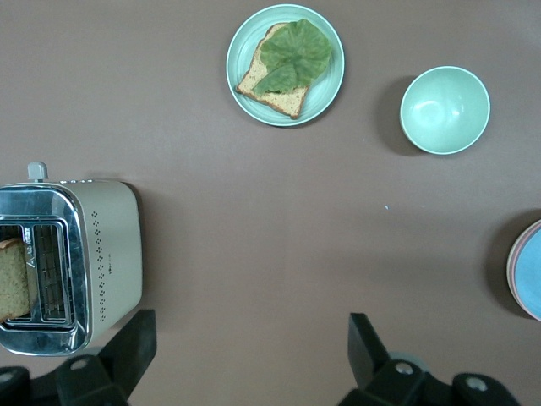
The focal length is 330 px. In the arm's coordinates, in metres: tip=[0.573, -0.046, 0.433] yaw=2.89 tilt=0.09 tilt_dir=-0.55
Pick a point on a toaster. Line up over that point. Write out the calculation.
Toaster: pixel (78, 227)
Spot straight below the gripper: (287, 226)
Error right in the picture ≈ -0.282 m
Error up in the picture ≈ 0.019 m
Picture right, in the arm's axes = (cos(yaw), sin(yaw)) = (cos(2.89), sin(2.89)) = (-0.969, 0.249)
Picture up, in the arm's axes = (-sin(yaw), cos(yaw)) = (-0.249, -0.969)
Move = error right * picture right + error up * picture up = -0.282 * (-0.969, 0.249) + 0.019 * (-0.249, -0.969) = (0.269, -0.089) m
New position = tip + move = (0.573, -0.046) + (0.269, -0.089) = (0.842, -0.135) m
Length of the move = sqrt(0.269^2 + (-0.089)^2) = 0.283 m
Lined up before the move (within 0.02 m)? 0.283 >= 0.02, so no
